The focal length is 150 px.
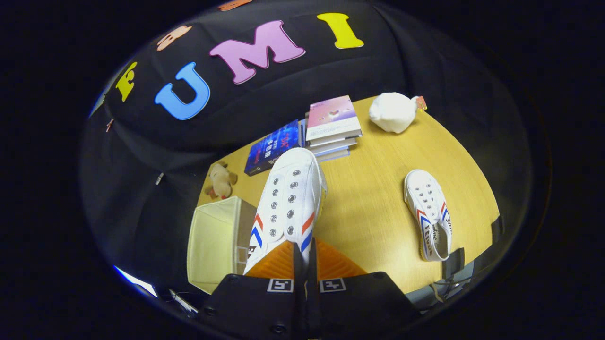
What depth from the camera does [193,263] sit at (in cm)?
25.0

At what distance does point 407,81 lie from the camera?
605 millimetres

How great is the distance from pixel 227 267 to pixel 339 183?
440mm

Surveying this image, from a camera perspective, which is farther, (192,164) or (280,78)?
(192,164)

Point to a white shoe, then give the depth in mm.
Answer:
(289, 199), 155 mm

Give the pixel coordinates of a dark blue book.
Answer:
[272, 149]

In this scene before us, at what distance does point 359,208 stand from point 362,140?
269mm

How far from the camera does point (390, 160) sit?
15.33 inches

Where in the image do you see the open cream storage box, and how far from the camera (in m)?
(214, 241), 0.357 m

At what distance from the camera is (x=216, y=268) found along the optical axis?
30.3cm

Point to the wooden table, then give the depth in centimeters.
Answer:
(373, 208), 33.2 centimeters

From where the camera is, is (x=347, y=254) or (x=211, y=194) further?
(x=211, y=194)

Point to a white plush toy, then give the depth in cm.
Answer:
(393, 112), 36.3 cm

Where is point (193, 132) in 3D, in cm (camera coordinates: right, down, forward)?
(-66.9, -29.5, 70.6)

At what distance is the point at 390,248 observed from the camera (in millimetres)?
255

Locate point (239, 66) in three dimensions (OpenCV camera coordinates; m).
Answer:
(-0.297, -0.560, 0.471)

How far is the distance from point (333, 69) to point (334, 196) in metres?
0.66

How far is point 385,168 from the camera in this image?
0.38 m

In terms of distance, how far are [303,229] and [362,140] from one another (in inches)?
17.27

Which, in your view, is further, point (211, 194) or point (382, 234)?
point (211, 194)

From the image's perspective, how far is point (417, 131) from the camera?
15.89 inches

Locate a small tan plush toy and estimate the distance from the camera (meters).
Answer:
(220, 180), 0.594 meters

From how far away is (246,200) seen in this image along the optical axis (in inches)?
20.46
